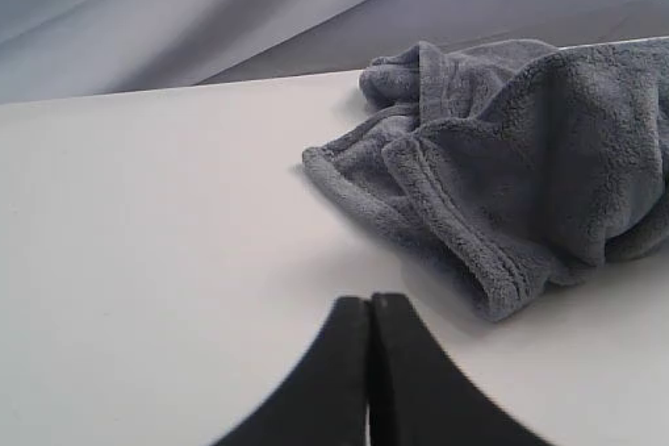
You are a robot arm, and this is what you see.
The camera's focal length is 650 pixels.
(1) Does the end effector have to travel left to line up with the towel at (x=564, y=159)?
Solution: No
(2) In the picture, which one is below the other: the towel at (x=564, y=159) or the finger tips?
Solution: The finger tips
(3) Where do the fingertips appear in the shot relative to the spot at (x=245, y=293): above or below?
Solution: Below
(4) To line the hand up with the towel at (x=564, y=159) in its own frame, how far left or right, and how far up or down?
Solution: 10.7 centimeters to the right and 3.3 centimeters down
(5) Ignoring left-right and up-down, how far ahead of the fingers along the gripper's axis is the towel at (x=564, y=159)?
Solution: 23.6 centimeters
